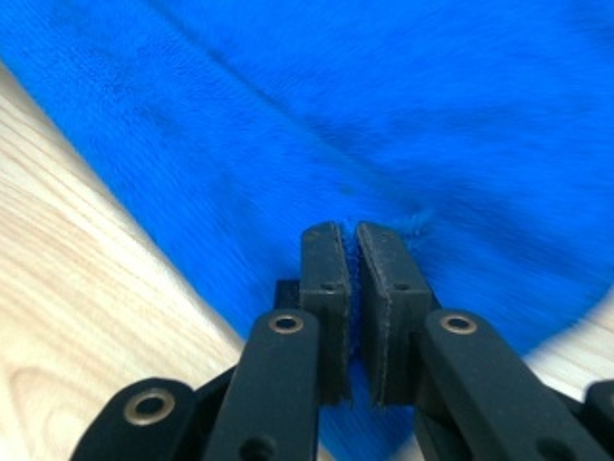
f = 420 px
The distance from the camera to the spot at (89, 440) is 5.0cm.
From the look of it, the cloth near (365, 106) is 15.5cm from the camera.
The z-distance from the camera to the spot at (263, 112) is 16.0cm.
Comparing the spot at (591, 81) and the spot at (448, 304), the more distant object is the spot at (591, 81).
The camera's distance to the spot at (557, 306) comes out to 9.7cm.
